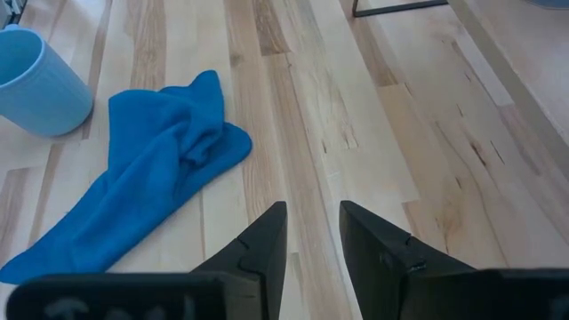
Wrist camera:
(1) What's the approach distance from the fingertips to the light blue mug near (x=46, y=97)?
A: 0.101 m
B: 0.205 m
C: 0.844 m
D: 0.416 m
Solution: B
(2) Would you say the end effector should go up or down, in its camera view, to point directly at the light blue mug near (x=46, y=97)?
A: up
B: down
Solution: A
(3) What's the sideways correction so the jaws line up with the light blue mug near (x=46, y=97)?
A: left by 0.259 m
B: right by 0.259 m
Solution: A
